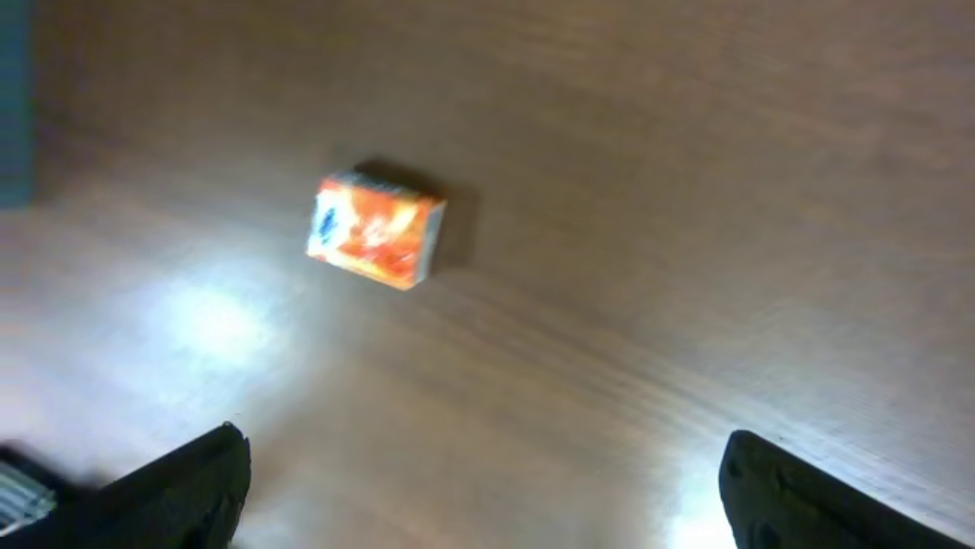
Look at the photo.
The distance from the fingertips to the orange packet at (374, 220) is 0.224 m.
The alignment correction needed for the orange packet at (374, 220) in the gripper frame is 0.067 m to the left and 0.024 m down.
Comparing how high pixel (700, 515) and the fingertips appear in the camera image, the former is lower.
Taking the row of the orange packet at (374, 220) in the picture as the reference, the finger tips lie below it.
